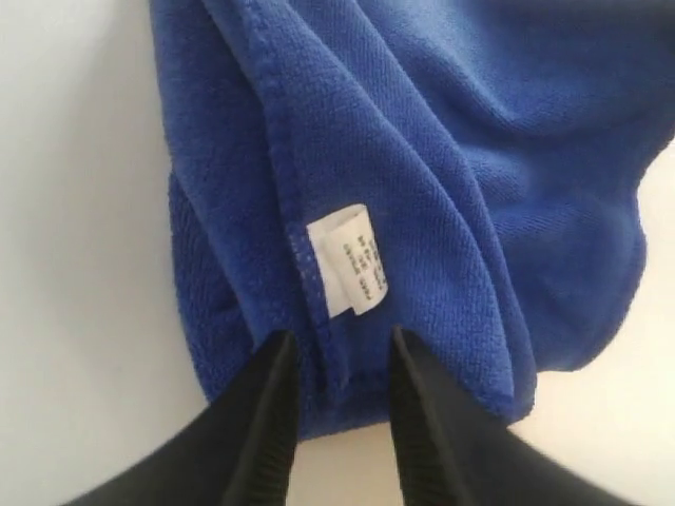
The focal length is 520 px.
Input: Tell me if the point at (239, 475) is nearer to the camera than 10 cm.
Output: Yes
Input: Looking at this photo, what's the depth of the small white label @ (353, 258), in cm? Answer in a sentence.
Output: Looking through the camera, the small white label @ (353, 258) is about 13.3 cm away.
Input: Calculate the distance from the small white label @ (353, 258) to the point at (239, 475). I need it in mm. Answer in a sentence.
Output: The actual distance between the small white label @ (353, 258) and the point at (239, 475) is close to 74 mm.
